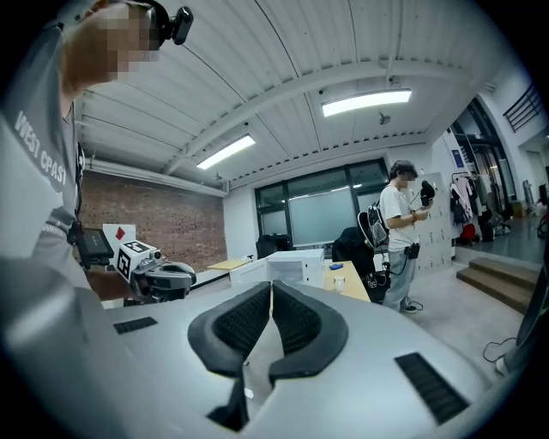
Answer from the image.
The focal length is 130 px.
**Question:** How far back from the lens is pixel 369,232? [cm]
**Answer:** about 118.7 centimeters

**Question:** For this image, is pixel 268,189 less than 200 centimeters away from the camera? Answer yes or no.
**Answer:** no

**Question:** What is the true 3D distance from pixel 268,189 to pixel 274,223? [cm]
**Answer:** about 108.4 centimeters

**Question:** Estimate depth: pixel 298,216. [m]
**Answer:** about 3.486 meters

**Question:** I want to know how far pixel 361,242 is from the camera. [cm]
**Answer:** about 151.7 centimeters

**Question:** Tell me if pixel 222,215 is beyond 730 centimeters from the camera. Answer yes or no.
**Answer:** no

